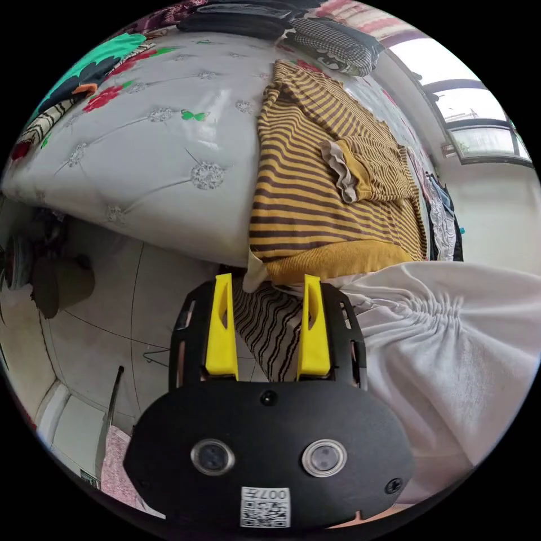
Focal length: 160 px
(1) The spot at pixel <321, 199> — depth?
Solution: Roughly 188 mm.
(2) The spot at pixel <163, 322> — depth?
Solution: Roughly 761 mm.
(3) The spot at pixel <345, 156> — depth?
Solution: Roughly 195 mm.
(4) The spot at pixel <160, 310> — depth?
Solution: Roughly 756 mm.
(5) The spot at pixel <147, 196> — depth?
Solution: Roughly 117 mm.
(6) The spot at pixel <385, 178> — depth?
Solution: Roughly 255 mm.
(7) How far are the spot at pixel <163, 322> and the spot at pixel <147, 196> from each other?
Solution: Roughly 888 mm.
